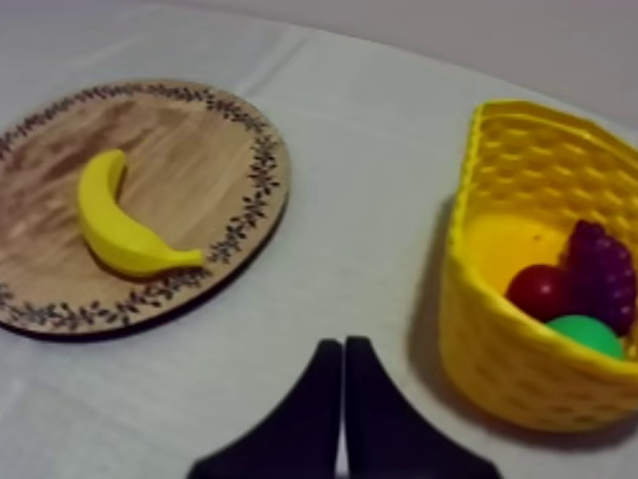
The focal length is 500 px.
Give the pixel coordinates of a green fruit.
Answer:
(587, 334)

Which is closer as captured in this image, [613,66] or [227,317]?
[227,317]

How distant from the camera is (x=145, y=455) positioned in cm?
24.1

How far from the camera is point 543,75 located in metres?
0.552

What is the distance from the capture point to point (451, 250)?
22.3 centimetres

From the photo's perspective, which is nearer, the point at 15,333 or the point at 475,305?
the point at 475,305

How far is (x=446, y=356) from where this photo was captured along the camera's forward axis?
0.268m

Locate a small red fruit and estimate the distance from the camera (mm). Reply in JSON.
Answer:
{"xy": [538, 292], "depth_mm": 294}

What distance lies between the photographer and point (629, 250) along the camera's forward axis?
0.303 m

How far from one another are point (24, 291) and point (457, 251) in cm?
27.9

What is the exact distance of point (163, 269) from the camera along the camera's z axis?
306 millimetres

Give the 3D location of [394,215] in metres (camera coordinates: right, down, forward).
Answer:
(0.058, -0.018, 0.382)

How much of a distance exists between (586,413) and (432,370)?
10.0 centimetres

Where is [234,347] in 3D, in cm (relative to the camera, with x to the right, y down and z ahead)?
(-5.1, 6.5, 29.3)

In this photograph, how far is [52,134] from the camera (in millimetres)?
418

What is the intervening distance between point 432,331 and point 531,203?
152 millimetres

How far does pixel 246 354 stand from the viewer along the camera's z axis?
29.1cm

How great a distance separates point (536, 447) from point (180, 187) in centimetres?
31.6

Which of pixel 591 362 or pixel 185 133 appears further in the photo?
pixel 185 133
